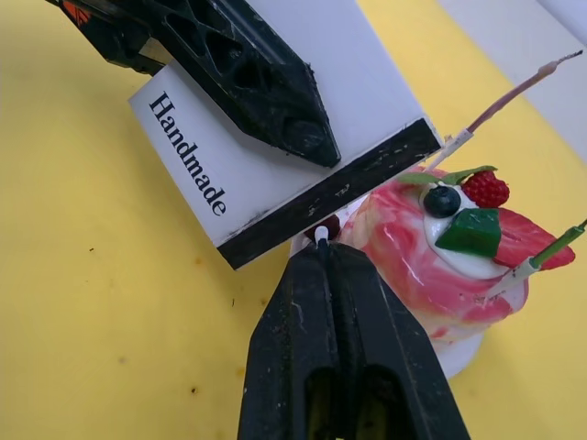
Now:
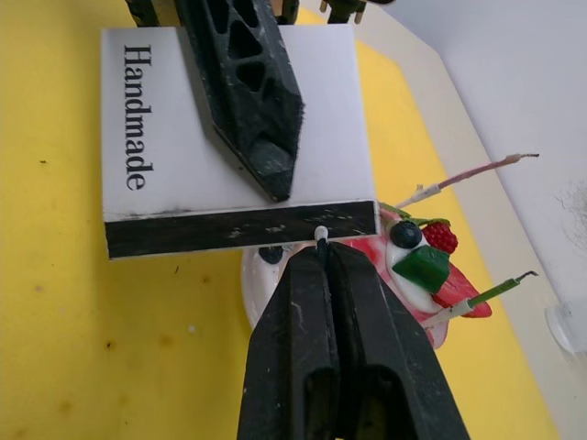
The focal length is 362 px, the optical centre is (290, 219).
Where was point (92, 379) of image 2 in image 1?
[187, 424]
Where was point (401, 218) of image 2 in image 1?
[432, 184]
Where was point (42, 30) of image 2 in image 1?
[57, 130]
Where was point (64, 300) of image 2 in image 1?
[144, 363]
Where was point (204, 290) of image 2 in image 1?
hidden
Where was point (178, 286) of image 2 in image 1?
[239, 317]
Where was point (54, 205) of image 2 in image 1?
[112, 283]
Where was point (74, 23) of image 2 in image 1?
[80, 109]
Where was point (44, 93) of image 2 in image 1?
[75, 186]
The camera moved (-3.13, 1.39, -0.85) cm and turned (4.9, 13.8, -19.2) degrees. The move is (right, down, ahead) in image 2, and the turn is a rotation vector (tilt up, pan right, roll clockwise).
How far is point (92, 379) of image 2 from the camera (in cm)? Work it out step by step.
Match in image 1: (187, 424)
Lens distortion: small
Without the rotation = (187, 424) rotated by (-4.9, -13.8, 19.2) degrees = (-8, 427)
Shift in x = -8 - 92 = -100 px
Pixels from centre = -8 - 290 = -298 px
Depth = (focal length * move right - pixels from centre * move ahead) / shift = (362 * (-3.13) - (-298) * (-0.85)) / (-100) = (-1133.06 - 253.3) / (-100) = -1386.36 / (-100) = 13.9 cm
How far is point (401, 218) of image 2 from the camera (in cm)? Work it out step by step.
Match in image 1: (432, 184)
Lens distortion: small
Without the rotation = (432, 184) rotated by (-4.9, -13.8, 19.2) degrees = (338, 247)
Shift in x = 338 - 401 = -63 px
Pixels from centre = 338 - 290 = 48 px
Depth = (focal length * move right - pixels from centre * move ahead) / shift = (362 * (-3.13) - 48 * (-0.85)) / (-63) = (-1133.06 - (-40.8)) / (-63) = -1092.26 / (-63) = 17.3 cm
